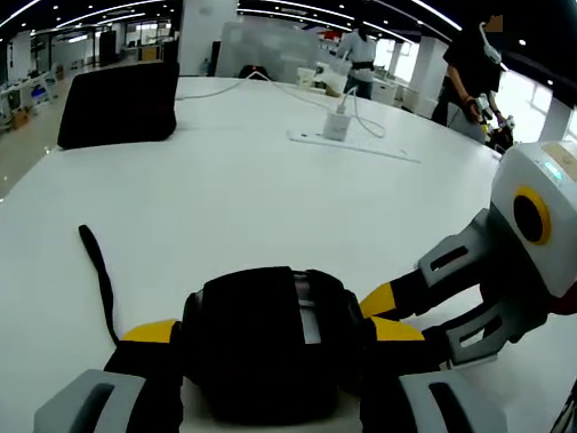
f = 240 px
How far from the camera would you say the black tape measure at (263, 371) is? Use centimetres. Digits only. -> 7.0
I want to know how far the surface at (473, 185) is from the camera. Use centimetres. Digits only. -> 48.5
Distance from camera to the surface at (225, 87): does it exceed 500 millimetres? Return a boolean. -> True
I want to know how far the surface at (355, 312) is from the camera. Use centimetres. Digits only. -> 9.6
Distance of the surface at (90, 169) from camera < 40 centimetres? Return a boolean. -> True
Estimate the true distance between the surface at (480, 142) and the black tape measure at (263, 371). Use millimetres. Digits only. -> 1798
